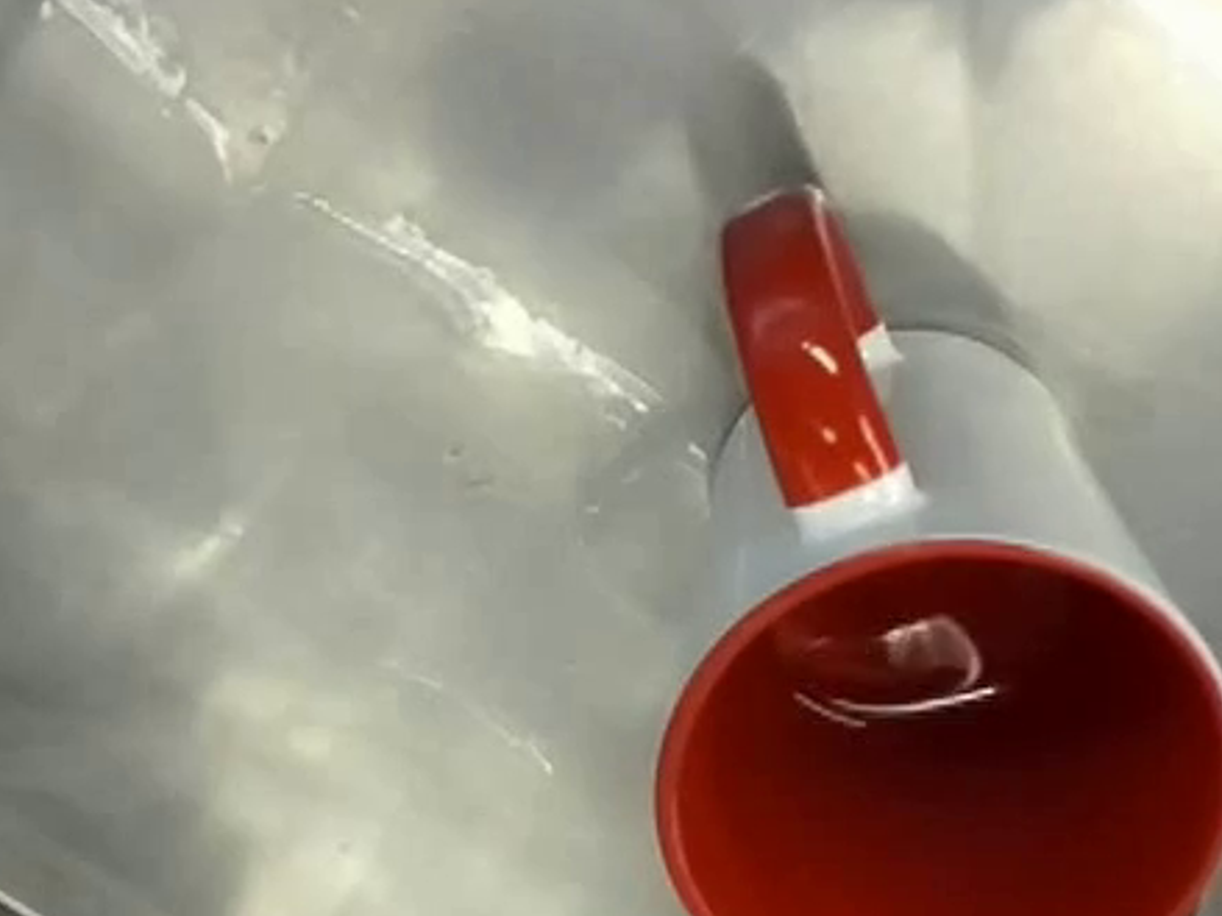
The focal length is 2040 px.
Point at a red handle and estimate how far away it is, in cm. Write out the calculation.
Position in the image: (794, 282)
Edges: (742, 362), (874, 327)
Apparent size = sqrt((874 - 742)**2 + (362 - 327)**2) = 137 px
Real size ~ 2.1 cm
Depth = focal length * real size / apparent size = 2040 * 2.1 / 137 = 31.3 cm
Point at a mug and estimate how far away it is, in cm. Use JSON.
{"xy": [956, 741], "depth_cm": 40.6}
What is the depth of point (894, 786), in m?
0.40
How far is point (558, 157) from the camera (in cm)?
36.5
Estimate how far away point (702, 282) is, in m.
0.38
